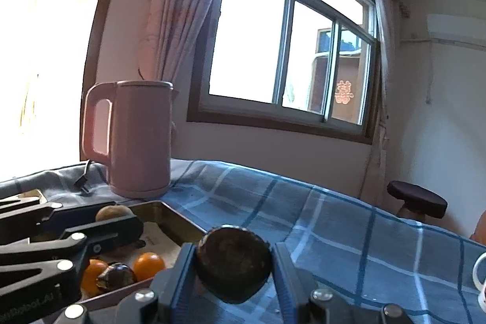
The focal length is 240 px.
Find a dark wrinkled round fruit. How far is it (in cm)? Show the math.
Position in the image: (233, 259)
Opposite edges: (201, 239), (263, 285)
Span in the image = √((263 − 201)² + (285 − 239)²) = 77 px
Actual span ≈ 3.7 cm
Distance = focal length × actual span ÷ span in the image = 240 × 3.7 ÷ 77 = 11.5 cm
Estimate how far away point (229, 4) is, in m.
1.132
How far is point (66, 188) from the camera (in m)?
0.411
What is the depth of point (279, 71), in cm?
144.4
